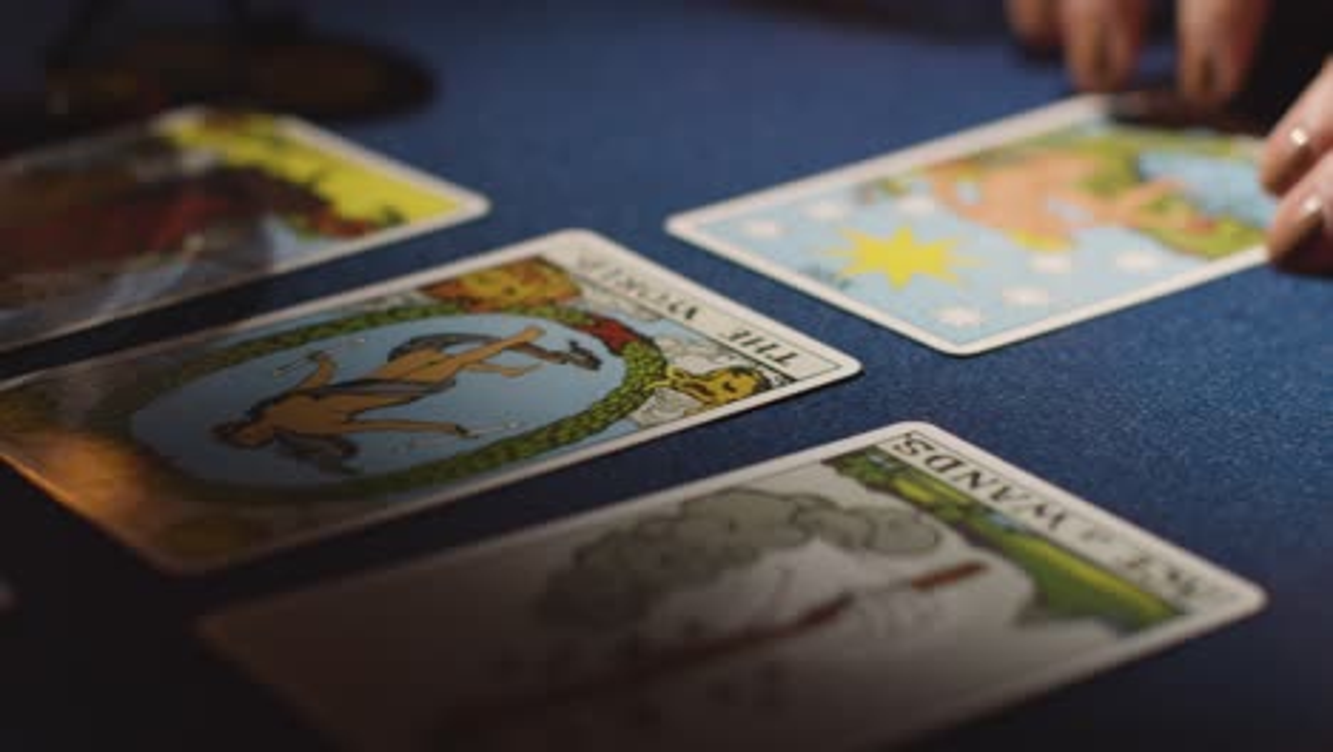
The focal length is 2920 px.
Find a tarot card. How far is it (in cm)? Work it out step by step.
Location: (1006, 223)
Edges: (670, 229), (1268, 200)
Span in the image = √((1268 - 670)² + (229 - 200)²) = 599 px
Physical span ≈ 9.3 cm
Depth = focal length · physical span / span in the image = 2920 · 9.3 / 599 = 45.3 cm
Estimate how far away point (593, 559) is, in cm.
36.1
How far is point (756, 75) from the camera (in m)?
0.53
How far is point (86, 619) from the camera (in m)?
0.36
